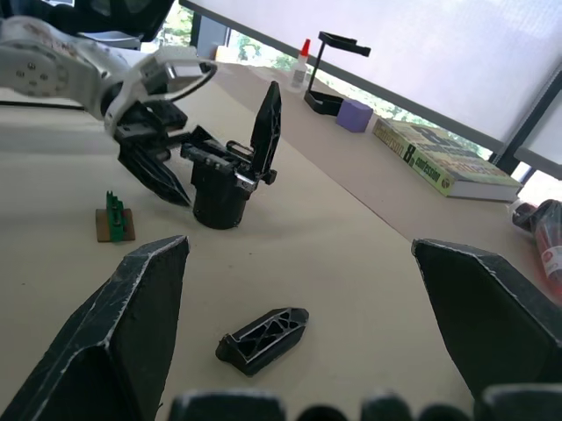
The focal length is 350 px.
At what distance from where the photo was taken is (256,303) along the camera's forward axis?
0.260 metres

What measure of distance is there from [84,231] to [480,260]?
0.932 ft

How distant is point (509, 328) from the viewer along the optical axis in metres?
0.066

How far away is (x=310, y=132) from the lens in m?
0.597

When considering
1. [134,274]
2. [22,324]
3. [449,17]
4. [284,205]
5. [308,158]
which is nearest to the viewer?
[134,274]

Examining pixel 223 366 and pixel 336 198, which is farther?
pixel 336 198

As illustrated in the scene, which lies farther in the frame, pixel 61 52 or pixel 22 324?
pixel 61 52

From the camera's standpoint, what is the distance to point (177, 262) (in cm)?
9.3

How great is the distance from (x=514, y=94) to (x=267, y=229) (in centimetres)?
78.5

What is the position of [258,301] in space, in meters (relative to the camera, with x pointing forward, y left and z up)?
(0.263, 0.019, -0.070)

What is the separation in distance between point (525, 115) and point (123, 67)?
33.80 inches

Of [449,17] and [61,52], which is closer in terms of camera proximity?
[61,52]

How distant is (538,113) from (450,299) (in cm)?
89.6

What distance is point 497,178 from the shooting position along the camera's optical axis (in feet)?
1.884

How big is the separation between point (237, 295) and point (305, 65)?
0.634 meters

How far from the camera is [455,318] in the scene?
0.269 feet

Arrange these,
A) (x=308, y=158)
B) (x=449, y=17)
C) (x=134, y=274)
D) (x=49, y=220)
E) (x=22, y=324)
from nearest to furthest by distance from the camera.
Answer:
1. (x=134, y=274)
2. (x=22, y=324)
3. (x=49, y=220)
4. (x=308, y=158)
5. (x=449, y=17)

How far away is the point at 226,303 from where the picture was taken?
0.252 m

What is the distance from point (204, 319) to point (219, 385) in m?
0.047

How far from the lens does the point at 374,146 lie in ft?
2.071

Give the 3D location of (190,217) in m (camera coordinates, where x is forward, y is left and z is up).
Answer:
(0.322, 0.088, -0.007)

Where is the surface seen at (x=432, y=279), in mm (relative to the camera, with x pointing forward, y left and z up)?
(93, -40, -19)

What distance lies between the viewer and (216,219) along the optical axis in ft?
1.026
